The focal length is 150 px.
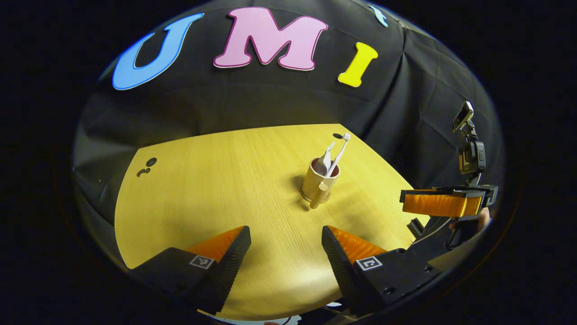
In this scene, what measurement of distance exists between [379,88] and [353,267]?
35.41 inches

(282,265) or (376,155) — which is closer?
(282,265)

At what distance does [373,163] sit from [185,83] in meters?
0.802

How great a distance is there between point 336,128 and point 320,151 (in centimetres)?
30.0

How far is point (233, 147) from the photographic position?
0.496m

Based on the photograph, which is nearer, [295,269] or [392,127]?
[295,269]

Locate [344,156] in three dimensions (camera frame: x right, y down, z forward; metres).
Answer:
(0.234, -0.050, 0.556)

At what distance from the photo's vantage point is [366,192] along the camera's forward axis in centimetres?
42.2

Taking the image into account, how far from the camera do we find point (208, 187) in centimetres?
35.4

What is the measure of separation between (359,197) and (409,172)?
672 millimetres

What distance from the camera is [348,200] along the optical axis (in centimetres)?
38.9

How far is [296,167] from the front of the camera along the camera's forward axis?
18.37 inches

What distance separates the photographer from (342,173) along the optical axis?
0.477 metres

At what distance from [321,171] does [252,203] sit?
0.190 meters

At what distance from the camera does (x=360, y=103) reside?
2.098 feet

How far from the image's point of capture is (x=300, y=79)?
449 millimetres

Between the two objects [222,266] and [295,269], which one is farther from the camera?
[295,269]

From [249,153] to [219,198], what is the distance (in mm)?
215

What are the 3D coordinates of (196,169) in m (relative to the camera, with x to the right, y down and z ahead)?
(-0.286, 0.008, 0.392)

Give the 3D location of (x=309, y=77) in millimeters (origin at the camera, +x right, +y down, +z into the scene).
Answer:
(86, -387, 449)

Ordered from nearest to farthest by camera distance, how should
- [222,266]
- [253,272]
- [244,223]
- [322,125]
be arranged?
[222,266], [253,272], [244,223], [322,125]

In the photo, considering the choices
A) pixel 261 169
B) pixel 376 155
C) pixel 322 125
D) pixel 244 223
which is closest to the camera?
pixel 244 223

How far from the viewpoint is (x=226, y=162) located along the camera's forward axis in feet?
1.435
